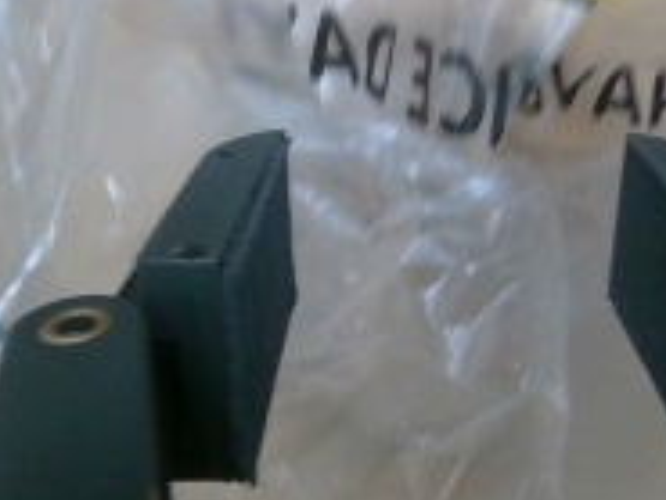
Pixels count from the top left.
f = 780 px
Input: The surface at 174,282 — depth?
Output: ~80 millimetres
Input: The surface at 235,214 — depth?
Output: ~89 millimetres
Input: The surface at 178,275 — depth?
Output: ~80 millimetres
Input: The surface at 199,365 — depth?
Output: ~82 millimetres
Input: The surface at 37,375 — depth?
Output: ~70 millimetres
